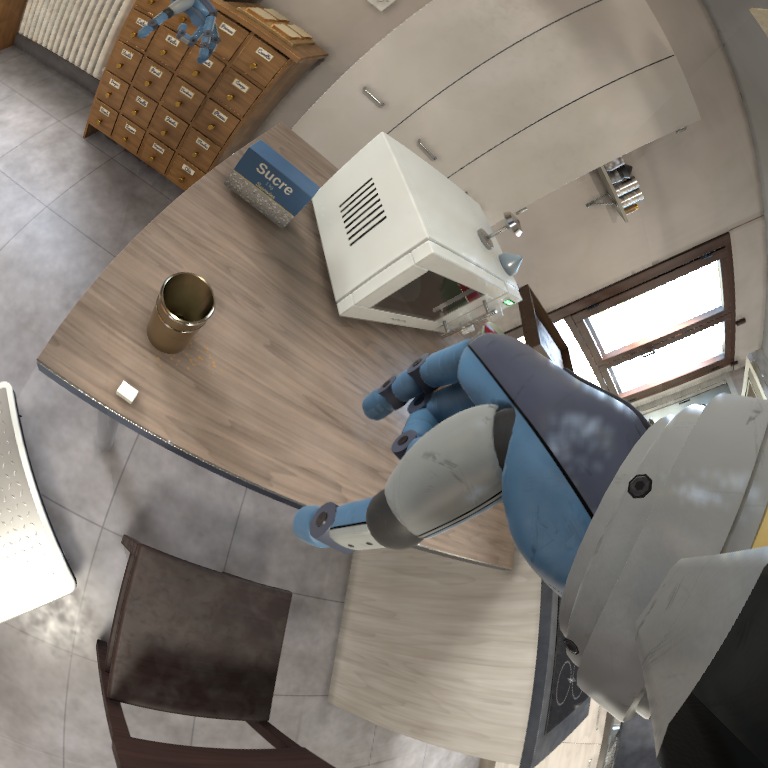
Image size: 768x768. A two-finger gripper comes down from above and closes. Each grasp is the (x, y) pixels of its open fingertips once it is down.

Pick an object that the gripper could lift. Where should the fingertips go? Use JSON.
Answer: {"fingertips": [[119, 405], [134, 382]]}

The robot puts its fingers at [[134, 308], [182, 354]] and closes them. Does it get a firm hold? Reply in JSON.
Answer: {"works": false, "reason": "slips"}

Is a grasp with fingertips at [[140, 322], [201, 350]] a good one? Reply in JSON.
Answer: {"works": false, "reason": "slips"}

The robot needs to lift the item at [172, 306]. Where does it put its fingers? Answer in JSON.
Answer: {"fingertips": [[154, 292], [209, 325]]}

